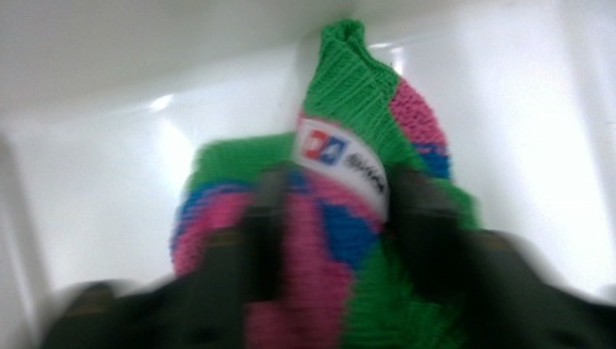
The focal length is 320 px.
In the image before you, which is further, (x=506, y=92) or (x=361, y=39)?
(x=506, y=92)

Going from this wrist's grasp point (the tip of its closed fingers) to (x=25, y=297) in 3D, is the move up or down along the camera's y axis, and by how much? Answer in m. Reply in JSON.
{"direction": "down", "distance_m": 0.037}

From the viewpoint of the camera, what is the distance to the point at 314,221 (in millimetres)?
77

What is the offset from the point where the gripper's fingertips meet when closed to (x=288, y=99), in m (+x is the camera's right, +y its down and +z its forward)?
(-0.016, -0.034, 0.005)

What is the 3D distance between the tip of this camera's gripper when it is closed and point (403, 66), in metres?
0.055

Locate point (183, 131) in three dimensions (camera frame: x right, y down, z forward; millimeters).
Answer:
(-45, -16, 116)

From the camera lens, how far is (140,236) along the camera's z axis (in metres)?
0.116

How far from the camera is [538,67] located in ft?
0.400

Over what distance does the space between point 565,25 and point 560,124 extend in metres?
0.038

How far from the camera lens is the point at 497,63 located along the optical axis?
12.1cm

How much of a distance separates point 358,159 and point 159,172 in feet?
0.247

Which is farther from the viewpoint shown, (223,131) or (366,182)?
(223,131)

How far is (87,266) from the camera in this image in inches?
4.53

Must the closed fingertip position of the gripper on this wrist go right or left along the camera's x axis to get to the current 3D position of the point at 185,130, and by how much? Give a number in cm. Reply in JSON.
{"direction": "left", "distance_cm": 5.4}

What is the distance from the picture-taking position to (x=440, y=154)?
0.092 meters

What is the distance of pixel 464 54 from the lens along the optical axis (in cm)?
12.0

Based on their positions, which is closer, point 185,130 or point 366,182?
point 366,182

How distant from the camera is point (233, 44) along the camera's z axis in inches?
4.29

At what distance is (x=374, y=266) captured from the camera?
0.251 ft

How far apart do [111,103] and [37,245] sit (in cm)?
5.7

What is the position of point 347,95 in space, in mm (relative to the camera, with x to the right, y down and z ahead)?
(11, -22, 88)

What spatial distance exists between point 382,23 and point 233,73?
0.058 m

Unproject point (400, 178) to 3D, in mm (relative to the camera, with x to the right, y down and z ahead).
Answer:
(24, 1, 81)

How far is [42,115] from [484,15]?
0.165 m

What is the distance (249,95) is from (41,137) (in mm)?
75
